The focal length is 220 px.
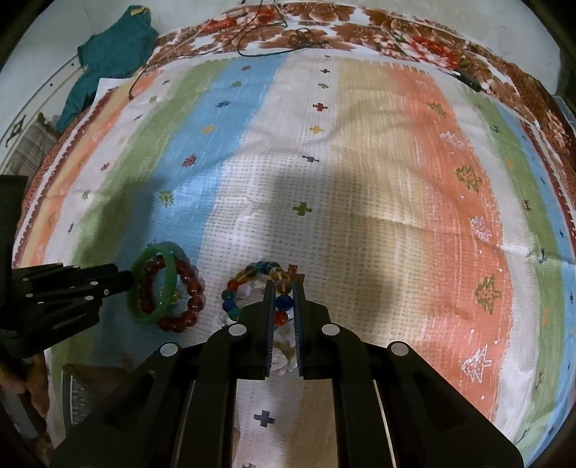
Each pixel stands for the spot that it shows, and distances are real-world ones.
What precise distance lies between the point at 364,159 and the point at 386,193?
44mm

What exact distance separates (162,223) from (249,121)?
16.4cm

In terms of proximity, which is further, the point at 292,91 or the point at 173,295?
the point at 292,91

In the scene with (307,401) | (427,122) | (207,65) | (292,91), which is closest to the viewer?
(307,401)

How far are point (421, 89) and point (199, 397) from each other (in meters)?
0.463

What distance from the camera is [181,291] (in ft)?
0.566

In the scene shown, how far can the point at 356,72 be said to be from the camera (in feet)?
0.977

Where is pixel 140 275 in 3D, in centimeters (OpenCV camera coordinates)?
(-14.2, 3.9, 17.9)

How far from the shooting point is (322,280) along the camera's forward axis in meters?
0.165

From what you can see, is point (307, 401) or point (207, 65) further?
point (207, 65)

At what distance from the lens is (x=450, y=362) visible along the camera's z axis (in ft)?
0.412

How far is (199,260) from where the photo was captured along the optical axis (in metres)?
0.182

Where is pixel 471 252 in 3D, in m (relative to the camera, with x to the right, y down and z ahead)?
(0.175, 0.016, 0.158)

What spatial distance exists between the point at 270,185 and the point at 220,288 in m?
0.101

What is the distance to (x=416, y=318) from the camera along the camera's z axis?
0.476 ft

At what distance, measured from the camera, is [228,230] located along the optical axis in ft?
0.618

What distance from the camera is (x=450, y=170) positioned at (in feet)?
0.645

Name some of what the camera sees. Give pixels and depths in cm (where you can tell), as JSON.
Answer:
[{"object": "black cord", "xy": [261, 55]}, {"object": "striped cloth", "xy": [396, 180], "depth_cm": 19.4}, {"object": "bangle", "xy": [172, 277]}, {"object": "multicoloured bead bracelet", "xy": [233, 284]}, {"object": "teal garment", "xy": [108, 47]}]
